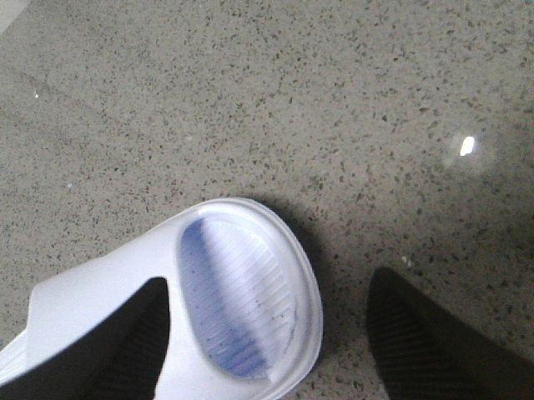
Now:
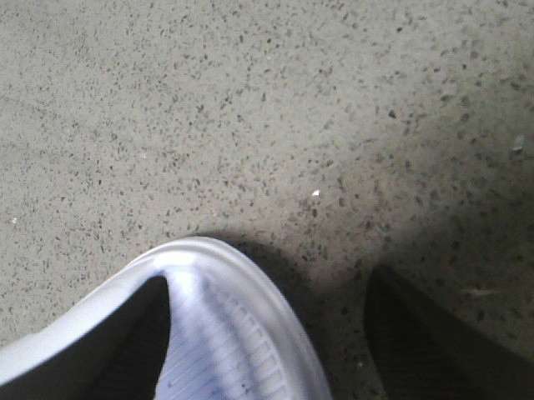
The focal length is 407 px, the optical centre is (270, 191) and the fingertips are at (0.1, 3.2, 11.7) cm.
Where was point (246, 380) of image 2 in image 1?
[259, 297]
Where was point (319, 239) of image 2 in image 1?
[322, 205]
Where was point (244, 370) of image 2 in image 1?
[259, 290]
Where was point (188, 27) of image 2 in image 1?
[235, 43]
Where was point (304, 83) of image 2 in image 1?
[323, 92]
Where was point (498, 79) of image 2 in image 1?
[459, 98]
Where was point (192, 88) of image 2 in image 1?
[234, 90]
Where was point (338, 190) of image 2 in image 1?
[340, 170]
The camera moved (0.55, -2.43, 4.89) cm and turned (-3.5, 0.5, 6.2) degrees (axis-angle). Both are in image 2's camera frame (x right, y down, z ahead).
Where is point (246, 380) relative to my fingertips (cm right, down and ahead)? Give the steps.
Match in image 1: (259, 297)
Lens distortion: small
With the camera's turn undone = (259, 297) rotated by (3.5, -0.5, -6.2) degrees = (266, 272)
Shift in y = 272 - 380 = -108 px
Pixels from centre = 272 - 191 = 81 px
Depth = (focal length × move down - pixels from centre × move ahead) / shift = (407 × (-2.43) - 81 × 4.89) / (-108) = (-989.01 - 396.09) / (-108) = -1385.1 / (-108) = 12.8 cm
Right of the camera = (x - centre x) × depth / focal length = (246 - 270) × 12.8 / 407 = -0.8 cm
Down from the camera = (y - centre y) × depth / focal length = (380 - 191) × 12.8 / 407 = 5.9 cm
From the fingertips = (right, down, depth) - fingertips = (-0.8, 5.9, 12.8) - (0.1, 3.2, 11.7) = (-0.9, 2.7, 1.1) cm
If I closed now, would that point be between the fingertips? no
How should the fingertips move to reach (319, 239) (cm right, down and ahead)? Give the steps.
Match in image 1: (322, 205)
Lens distortion: small
With the camera's turn undone = (322, 205) rotated by (3.5, -0.5, -6.2) degrees = (318, 175)
Shift in y = 175 - 239 = -64 px
Pixels from centre = 175 - 191 = -16 px
Depth = (focal length × move down - pixels from centre × move ahead) / shift = (407 × (-2.43) - (-16) × 4.89) / (-64) = (-989.01 - (-78.24)) / (-64) = -910.77 / (-64) = 14.2 cm
Right of the camera = (x - centre x) × depth / focal length = (319 - 270) × 14.2 / 407 = 1.7 cm
Down from the camera = (y - centre y) × depth / focal length = (239 - 191) × 14.2 / 407 = 1.7 cm
From the fingertips = (right, down, depth) - fingertips = (1.7, 1.7, 14.2) - (0.1, 3.2, 11.7) = (1.6, -1.5, 2.5) cm
If I closed now, would that point be between the fingertips? no
